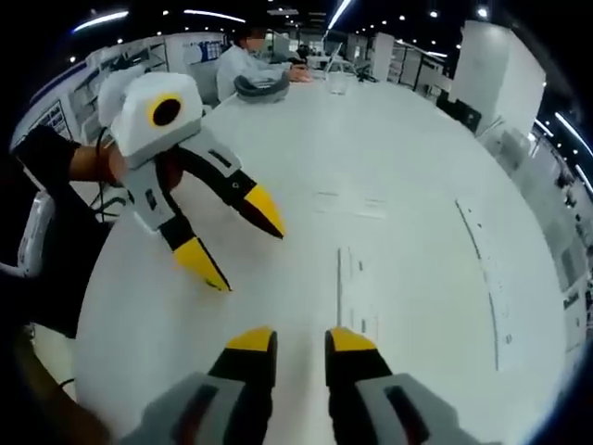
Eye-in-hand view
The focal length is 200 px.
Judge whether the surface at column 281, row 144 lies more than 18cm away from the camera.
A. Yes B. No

A.

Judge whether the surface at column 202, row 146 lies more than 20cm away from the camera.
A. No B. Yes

A.

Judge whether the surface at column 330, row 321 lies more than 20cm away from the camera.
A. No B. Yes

A.

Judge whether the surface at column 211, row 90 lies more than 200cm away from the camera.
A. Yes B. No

B.

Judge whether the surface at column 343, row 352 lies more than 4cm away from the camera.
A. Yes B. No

A.

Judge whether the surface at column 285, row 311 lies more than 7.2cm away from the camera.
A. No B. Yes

B.

